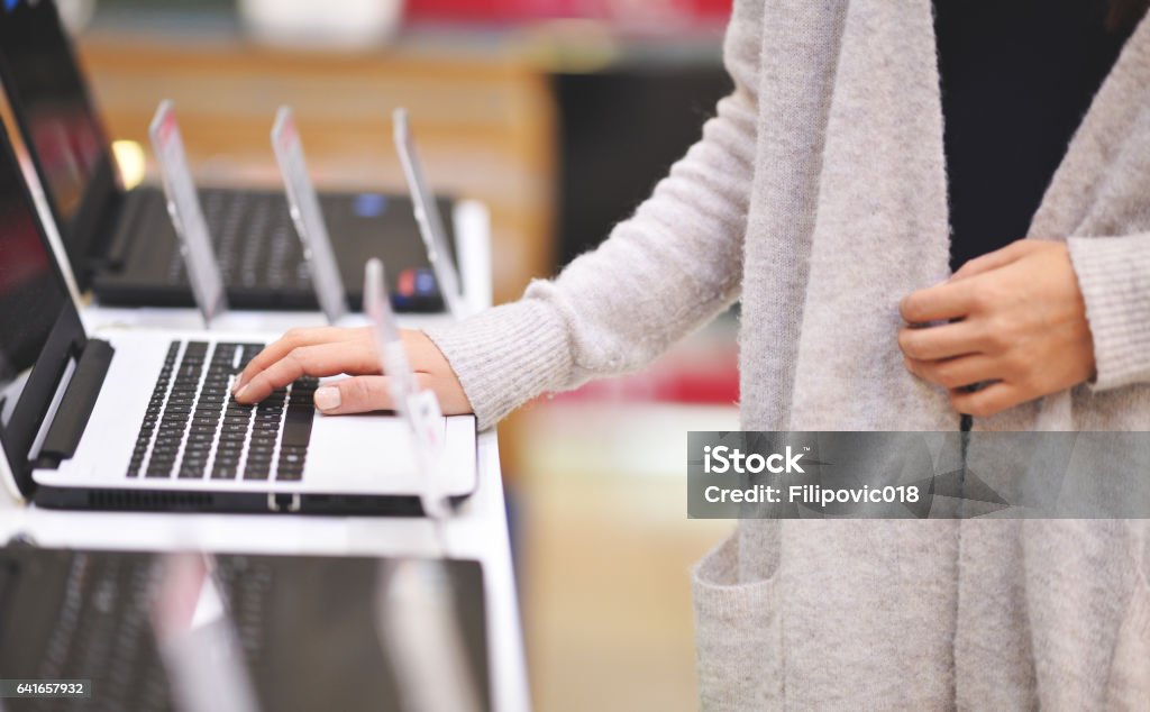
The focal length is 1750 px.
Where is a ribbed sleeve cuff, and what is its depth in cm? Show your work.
Pixel: (507, 355)
Opposite edges: (454, 371), (567, 337)
Size in pixels = √((567 - 454)² + (371 - 337)²) = 118 px
Actual size ≈ 7.5 cm
Depth = focal length × actual size / size in pixels = 1750 × 7.5 / 118 = 111.2 cm
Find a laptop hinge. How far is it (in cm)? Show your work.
Pixel: (76, 404)
Opposite edges: (48, 467), (103, 341)
Size in pixels = √((103 - 48)² + (467 - 341)²) = 137 px
Actual size ≈ 8.4 cm
Depth = focal length × actual size / size in pixels = 1750 × 8.4 / 137 = 107.3 cm
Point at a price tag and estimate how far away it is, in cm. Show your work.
Pixel: (408, 390)
Opposite edges: (368, 262), (444, 514)
Size in pixels = √((444 - 368)² + (514 - 262)²) = 263 px
Actual size ≈ 14.9 cm
Depth = focal length × actual size / size in pixels = 1750 × 14.9 / 263 = 99.1 cm
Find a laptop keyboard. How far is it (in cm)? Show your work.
Pixel: (220, 422)
Opposite edges: (146, 413), (309, 429)
Size in pixels = √((309 - 146)² + (429 - 413)²) = 164 px
Actual size ≈ 10.1 cm
Depth = focal length × actual size / size in pixels = 1750 × 10.1 / 164 = 107.8 cm
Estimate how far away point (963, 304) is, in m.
0.999
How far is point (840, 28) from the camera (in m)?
1.035
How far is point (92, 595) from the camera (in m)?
0.940
